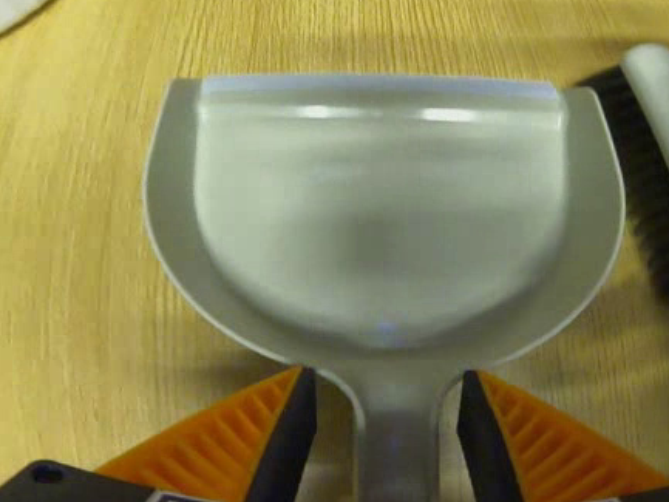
Subtracting the depth of point 499,479 from that of point 339,318 gives 9 cm.
